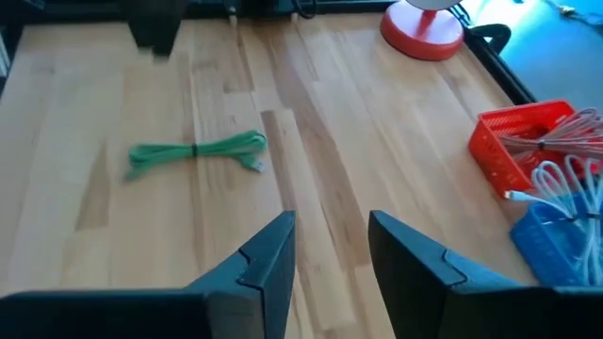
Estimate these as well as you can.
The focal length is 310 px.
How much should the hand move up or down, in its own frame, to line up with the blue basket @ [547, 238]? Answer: down by 121 mm
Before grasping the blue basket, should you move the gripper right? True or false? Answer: true
